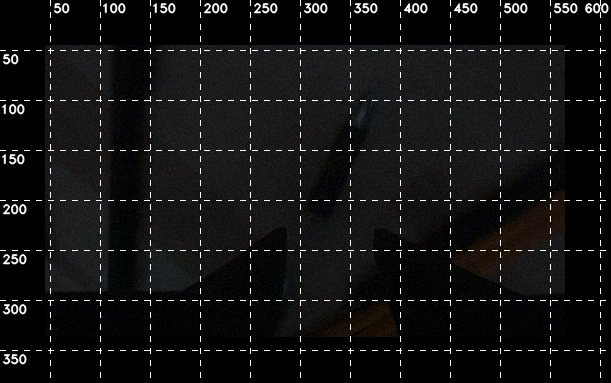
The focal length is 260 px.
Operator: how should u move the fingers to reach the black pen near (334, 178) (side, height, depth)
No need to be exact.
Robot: Right by 1 mm / up by 23 mm / forward by 9 mm.
